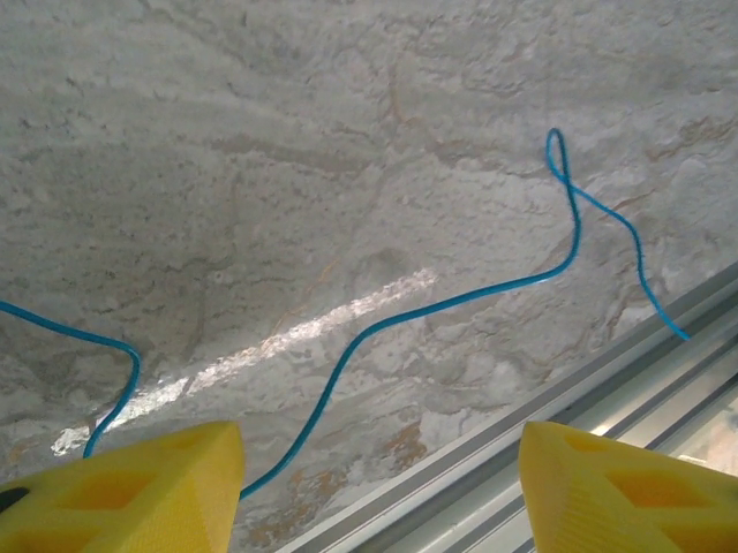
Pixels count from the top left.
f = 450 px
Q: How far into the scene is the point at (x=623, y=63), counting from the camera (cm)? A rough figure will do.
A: The depth is 19 cm.
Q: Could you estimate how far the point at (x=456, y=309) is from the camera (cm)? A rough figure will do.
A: It's 17 cm away.
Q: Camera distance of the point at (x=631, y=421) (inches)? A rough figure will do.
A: 10 in.
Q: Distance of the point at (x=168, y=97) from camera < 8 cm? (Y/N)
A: N
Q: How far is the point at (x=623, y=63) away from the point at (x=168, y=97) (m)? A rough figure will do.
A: Looks like 0.18 m.
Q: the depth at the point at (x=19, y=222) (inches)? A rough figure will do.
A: Depth: 4 in.
